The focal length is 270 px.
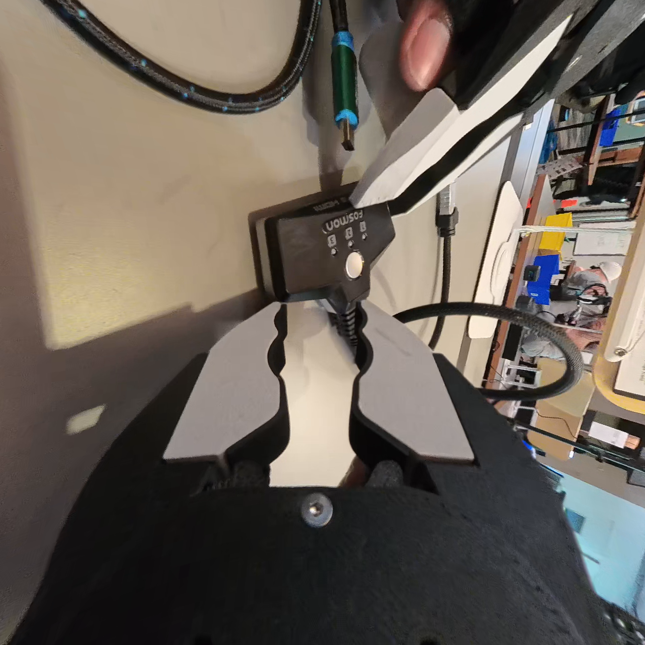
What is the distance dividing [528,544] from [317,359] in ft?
0.447

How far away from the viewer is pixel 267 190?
12.8 centimetres

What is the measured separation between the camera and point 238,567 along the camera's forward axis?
0.043 m

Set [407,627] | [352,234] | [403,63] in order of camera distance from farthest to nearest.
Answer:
[352,234] > [403,63] > [407,627]

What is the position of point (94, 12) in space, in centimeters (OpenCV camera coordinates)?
(-6.6, -9.0, 7.8)

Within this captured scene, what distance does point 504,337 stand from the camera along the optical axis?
1.419 metres

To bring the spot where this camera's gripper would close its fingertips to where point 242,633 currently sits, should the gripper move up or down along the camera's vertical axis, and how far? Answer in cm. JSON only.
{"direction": "down", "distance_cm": 5.1}

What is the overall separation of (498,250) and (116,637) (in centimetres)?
49.9

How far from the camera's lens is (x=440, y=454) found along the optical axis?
2.48 inches

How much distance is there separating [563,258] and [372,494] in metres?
3.504

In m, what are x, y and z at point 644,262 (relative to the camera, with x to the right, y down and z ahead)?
(0.417, -0.078, 0.351)

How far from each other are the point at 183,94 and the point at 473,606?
0.149 meters

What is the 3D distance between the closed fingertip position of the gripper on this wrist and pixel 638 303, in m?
0.464

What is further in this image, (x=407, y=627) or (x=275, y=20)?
(x=275, y=20)

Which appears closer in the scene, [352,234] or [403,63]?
[403,63]

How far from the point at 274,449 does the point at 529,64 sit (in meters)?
0.164

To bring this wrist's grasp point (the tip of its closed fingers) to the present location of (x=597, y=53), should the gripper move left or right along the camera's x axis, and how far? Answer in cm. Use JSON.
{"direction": "right", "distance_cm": 12.8}

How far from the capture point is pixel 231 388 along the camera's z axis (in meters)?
0.080

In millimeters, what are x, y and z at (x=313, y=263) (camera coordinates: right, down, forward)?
(-4, -28, 131)

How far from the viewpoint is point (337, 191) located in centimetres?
16.0

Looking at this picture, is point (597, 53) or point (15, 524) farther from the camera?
point (597, 53)

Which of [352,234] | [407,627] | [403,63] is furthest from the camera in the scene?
[352,234]

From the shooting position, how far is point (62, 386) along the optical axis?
0.295ft

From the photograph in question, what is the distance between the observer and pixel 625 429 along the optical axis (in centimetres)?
465.4

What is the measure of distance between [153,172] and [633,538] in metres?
8.407

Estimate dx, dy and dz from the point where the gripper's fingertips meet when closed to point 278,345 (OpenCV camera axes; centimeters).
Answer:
(-1.6, 1.7, -4.0)

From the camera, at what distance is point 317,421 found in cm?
19.1
